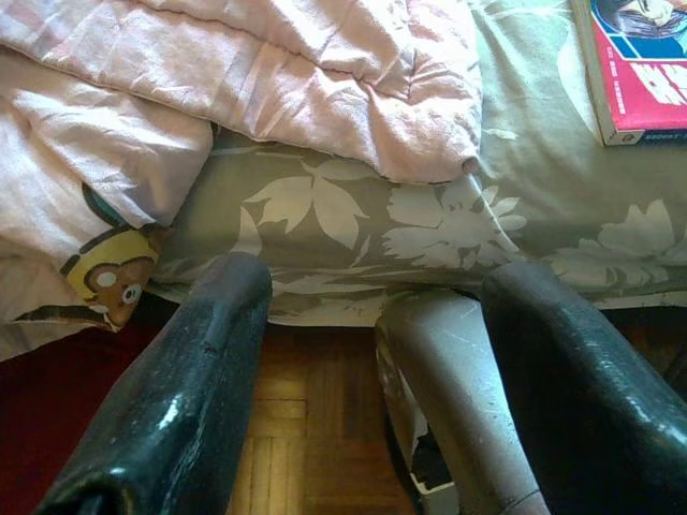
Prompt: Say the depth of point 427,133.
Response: Approx. 0.236 metres

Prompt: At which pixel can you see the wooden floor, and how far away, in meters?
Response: 290,429, 0.622 metres

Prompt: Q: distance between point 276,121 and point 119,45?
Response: Approx. 0.093 metres

